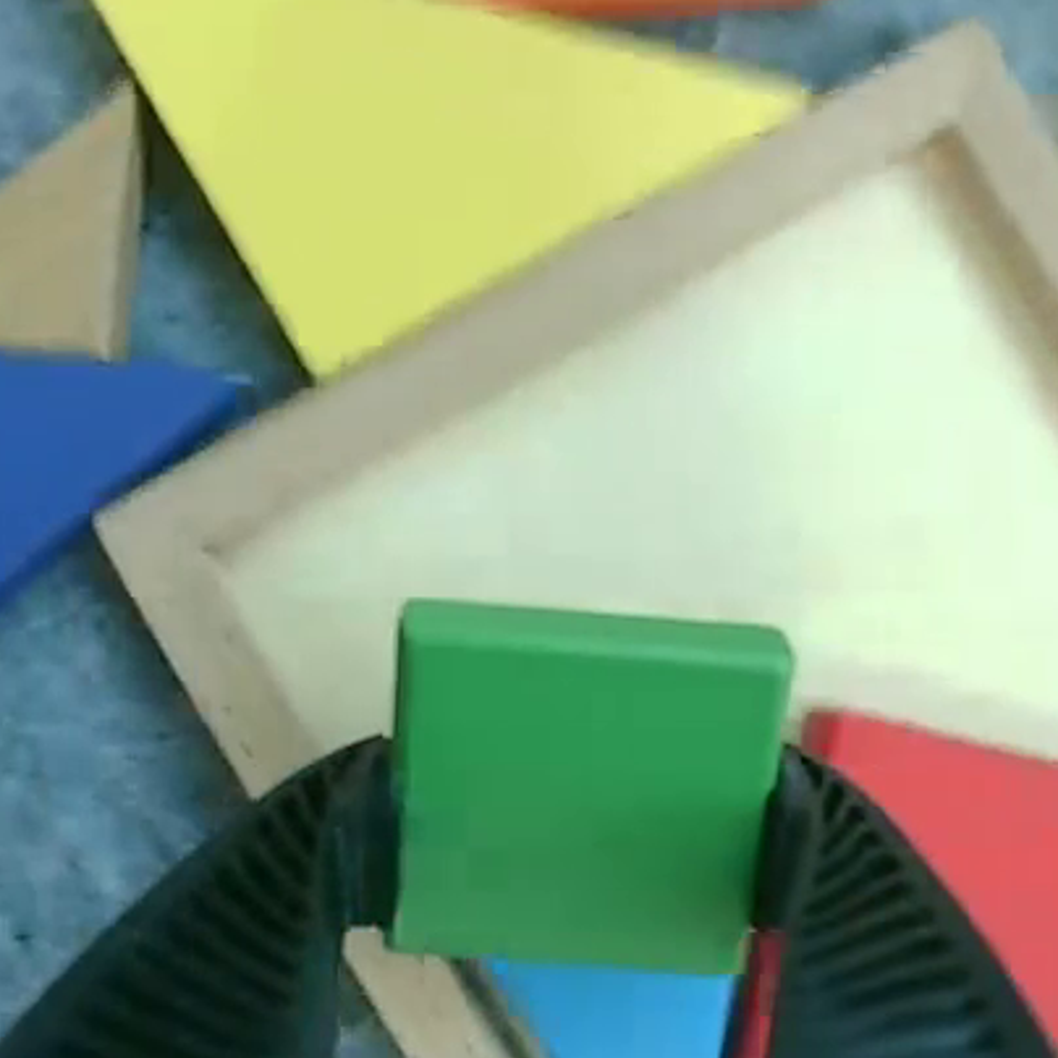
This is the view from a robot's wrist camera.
Suppose a hand passes sideways just in front of the lens, blocking the green square earlier than the wood-coloured triangle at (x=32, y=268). From which side, left or right, did it enter? Answer: Right.
To pass between the wood-coloured triangle and the green square without going around either, which side of the wood-coloured triangle should the fingers skim past, left or right? Answer: Right.
After rotating the image 180 degrees, would the green square be shown higher than the wood-coloured triangle? Answer: Yes.
